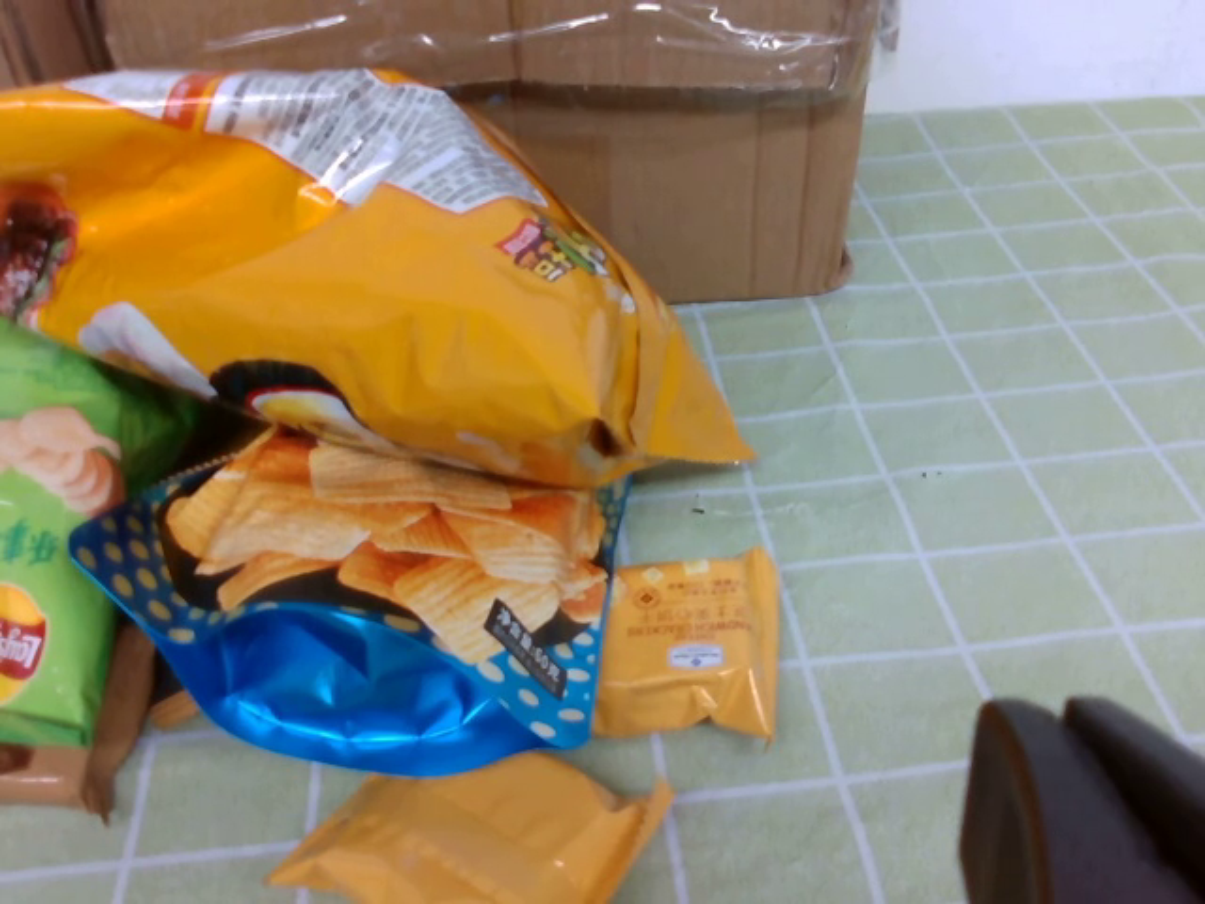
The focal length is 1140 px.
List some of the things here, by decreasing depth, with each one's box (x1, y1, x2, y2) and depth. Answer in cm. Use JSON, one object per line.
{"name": "brown cardboard box", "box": [92, 0, 877, 301], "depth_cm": 43.5}
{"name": "green chip bag", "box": [0, 320, 194, 746], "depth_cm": 32.4}
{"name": "small yellow snack packet", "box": [593, 548, 779, 740], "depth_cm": 31.3}
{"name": "brown snack package", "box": [0, 623, 156, 825], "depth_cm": 30.1}
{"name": "small yellow snack packet", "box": [267, 753, 672, 904], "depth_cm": 27.2}
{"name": "large orange snack bag", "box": [0, 70, 749, 486], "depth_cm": 27.0}
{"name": "blue chip bag", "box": [70, 433, 627, 776], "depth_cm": 26.2}

